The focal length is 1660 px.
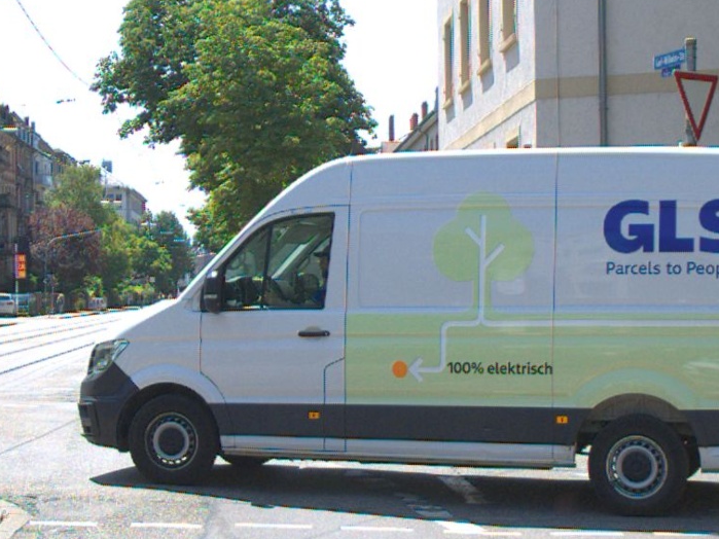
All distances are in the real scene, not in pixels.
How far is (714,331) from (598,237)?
3.45ft

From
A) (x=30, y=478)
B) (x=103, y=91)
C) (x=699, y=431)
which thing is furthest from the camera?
(x=103, y=91)

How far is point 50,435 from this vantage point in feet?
58.2

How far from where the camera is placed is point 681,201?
12.0 metres

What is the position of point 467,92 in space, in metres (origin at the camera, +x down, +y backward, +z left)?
(-3.09, -30.63, -1.97)

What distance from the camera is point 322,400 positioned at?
501 inches

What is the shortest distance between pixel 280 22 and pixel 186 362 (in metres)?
49.9

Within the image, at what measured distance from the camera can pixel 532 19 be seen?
23.7m

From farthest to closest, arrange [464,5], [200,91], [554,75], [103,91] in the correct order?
[103,91] > [200,91] > [464,5] > [554,75]

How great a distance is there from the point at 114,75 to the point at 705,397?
166 ft

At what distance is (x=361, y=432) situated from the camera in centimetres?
1261

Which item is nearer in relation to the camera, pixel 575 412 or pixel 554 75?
pixel 575 412

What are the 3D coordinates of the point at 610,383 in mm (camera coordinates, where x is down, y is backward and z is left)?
(781, -12066, -1799)

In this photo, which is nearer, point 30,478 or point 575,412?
point 575,412

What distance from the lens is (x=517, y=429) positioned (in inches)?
484

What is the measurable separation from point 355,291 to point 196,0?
169 feet

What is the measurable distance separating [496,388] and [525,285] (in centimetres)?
75

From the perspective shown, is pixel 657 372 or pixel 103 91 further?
pixel 103 91

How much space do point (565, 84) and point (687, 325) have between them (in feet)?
38.9

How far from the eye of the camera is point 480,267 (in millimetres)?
12400

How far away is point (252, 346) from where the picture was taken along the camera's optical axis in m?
12.9

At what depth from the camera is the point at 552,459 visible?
40.0ft

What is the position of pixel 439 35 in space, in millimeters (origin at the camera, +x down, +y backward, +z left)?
(-4697, -35204, -1681)
